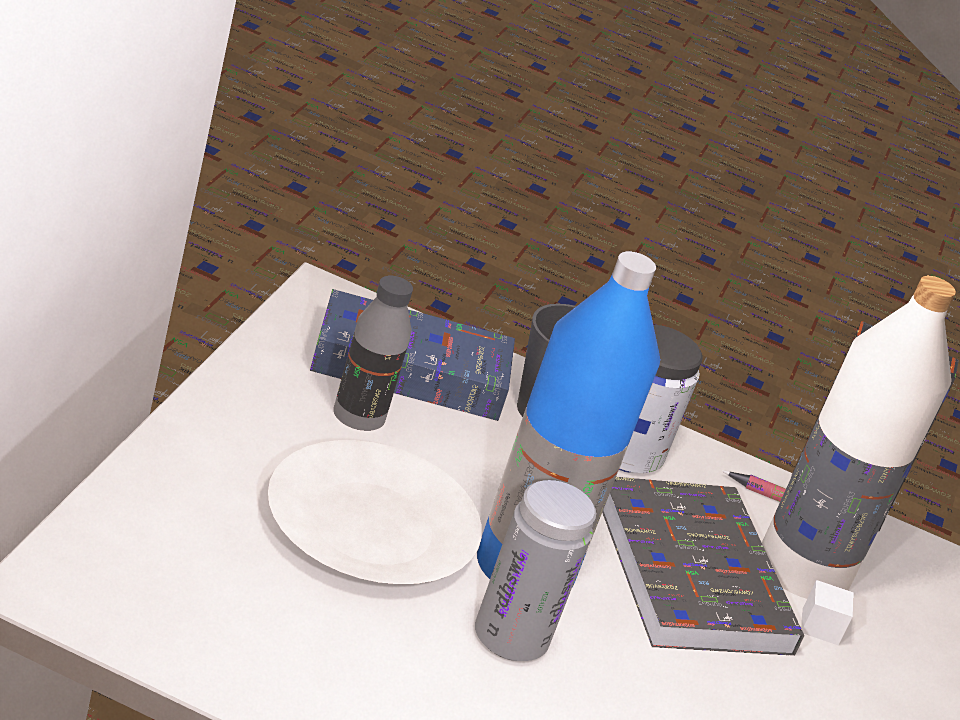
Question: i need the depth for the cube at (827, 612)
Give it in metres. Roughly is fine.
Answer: Maybe 1.6 m.

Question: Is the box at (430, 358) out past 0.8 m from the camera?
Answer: Yes

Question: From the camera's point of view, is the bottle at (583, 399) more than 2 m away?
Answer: No

